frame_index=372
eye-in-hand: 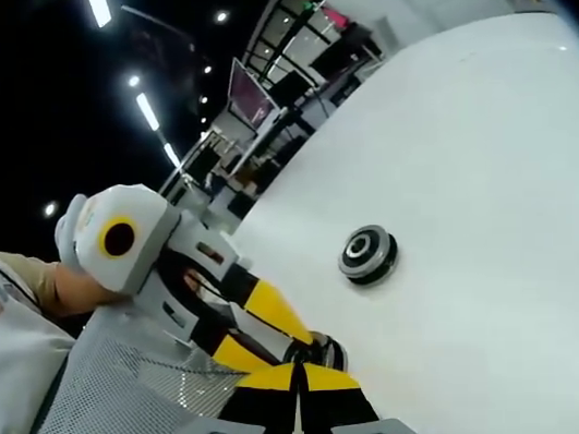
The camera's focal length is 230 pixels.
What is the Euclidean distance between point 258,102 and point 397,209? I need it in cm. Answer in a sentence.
The vector from point 258,102 to point 397,209 has a length of 66.4 cm.
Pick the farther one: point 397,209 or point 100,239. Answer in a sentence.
Of point 397,209 and point 100,239, the one with the larger depth is point 397,209.
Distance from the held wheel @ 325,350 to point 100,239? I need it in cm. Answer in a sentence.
The Euclidean distance from point 100,239 to the held wheel @ 325,350 measures 15.2 cm.
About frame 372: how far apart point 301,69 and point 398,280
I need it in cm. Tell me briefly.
The straight-line distance between point 301,69 and point 398,280 is 379.9 cm.
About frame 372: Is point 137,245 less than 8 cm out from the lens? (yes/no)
no
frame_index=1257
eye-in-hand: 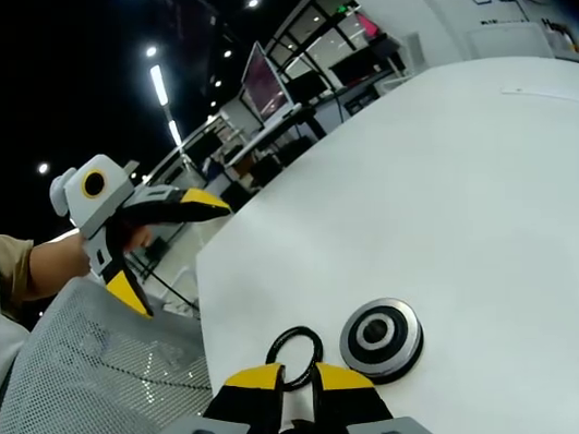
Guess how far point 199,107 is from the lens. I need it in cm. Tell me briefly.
Point 199,107 has a depth from the camera of 385.6 cm.
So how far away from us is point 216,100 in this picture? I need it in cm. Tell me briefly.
Measured from the camera, point 216,100 is 394.7 cm away.
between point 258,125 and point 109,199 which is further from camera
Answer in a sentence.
Of the two, point 258,125 and point 109,199, the farther is point 258,125.
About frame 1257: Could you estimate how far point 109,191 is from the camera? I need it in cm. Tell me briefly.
Point 109,191 is at a depth of 18.6 cm.
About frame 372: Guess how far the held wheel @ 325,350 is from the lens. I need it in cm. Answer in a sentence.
Relative to the camera, the held wheel @ 325,350 sits at a depth of 11.4 cm.
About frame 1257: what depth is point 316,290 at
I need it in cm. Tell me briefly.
Point 316,290 appears at a camera distance of 17.3 cm.
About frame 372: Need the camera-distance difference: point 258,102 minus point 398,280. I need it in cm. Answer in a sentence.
Point 258,102 sits deeper in the scene than point 398,280, by 56.0 cm.
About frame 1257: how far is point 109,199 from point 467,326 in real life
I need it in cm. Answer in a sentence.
The actual distance between point 467,326 and point 109,199 is close to 30.7 cm.
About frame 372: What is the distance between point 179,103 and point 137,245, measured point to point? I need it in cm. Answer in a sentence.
Measured point to point, point 179,103 and point 137,245 are 394.0 cm apart.
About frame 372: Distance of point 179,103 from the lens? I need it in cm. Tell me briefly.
The image puts point 179,103 at a depth of 312.6 cm.
